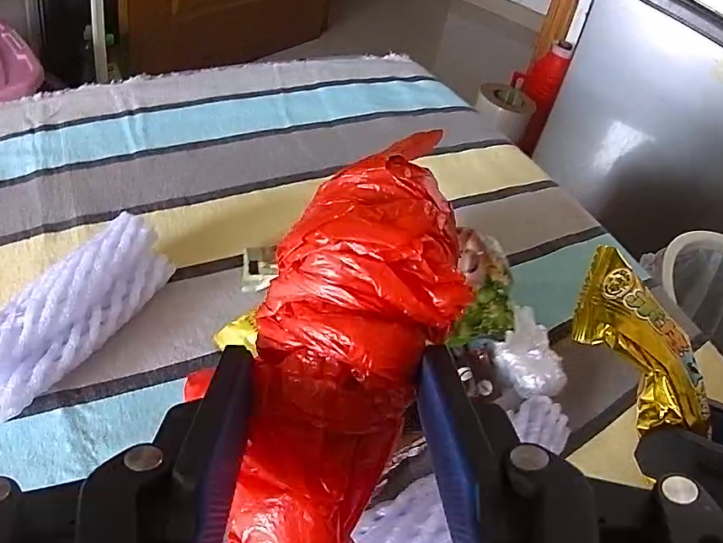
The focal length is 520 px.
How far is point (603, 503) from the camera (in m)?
0.067
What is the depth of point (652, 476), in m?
0.122
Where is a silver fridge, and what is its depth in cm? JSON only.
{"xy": [703, 134], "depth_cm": 64.5}
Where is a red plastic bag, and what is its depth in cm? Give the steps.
Pixel: (370, 282)
Edge pixels: (257, 321), (413, 393)
Span in the image = √((413 - 257)² + (393 - 321)²) = 172 px
Real span ≈ 3.9 cm
Distance from the camera = focal length × real span / span in the image = 520 × 3.9 / 172 = 11.8 cm
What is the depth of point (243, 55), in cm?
146.4
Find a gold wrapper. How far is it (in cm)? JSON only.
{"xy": [618, 313], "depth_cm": 14.8}
